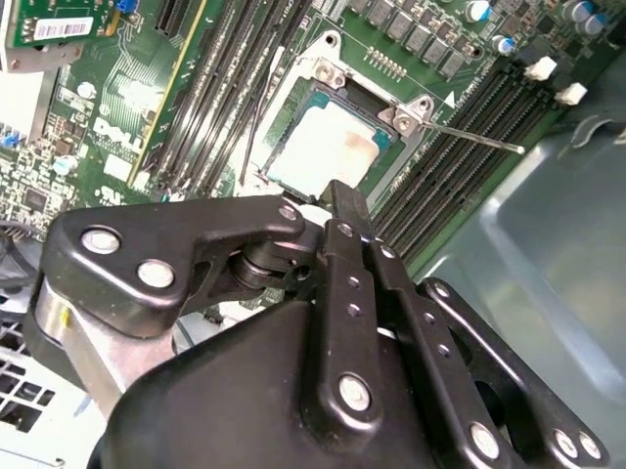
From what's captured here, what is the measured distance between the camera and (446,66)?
0.179 m

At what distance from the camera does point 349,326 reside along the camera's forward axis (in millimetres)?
76

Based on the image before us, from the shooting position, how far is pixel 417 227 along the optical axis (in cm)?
22.7

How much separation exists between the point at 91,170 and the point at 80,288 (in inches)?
7.00

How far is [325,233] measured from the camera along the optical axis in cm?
11.6

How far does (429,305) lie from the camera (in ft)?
0.335

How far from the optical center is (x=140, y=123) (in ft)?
0.663

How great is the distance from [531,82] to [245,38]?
0.132 metres

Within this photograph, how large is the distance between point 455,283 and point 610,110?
0.353 feet

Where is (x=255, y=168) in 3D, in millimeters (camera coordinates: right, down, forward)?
(-30, -34, 209)

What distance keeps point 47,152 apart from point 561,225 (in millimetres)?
262

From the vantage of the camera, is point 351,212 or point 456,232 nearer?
point 351,212

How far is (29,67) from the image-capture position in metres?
0.138

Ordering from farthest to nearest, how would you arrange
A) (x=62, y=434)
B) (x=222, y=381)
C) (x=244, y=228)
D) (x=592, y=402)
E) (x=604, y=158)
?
1. (x=62, y=434)
2. (x=604, y=158)
3. (x=592, y=402)
4. (x=244, y=228)
5. (x=222, y=381)

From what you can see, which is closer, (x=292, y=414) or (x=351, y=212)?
(x=292, y=414)

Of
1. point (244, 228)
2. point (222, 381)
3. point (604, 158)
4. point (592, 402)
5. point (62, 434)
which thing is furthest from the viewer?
point (62, 434)

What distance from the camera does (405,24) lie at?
17.0cm

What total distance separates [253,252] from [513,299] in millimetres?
127

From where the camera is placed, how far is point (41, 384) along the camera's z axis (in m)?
0.239

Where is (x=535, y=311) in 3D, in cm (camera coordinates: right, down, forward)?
(9.3, 3.3, 16.0)

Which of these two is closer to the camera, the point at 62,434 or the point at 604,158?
the point at 604,158

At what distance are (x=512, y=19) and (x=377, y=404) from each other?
0.603ft

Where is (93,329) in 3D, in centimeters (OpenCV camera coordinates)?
(-3.7, 1.7, 6.5)
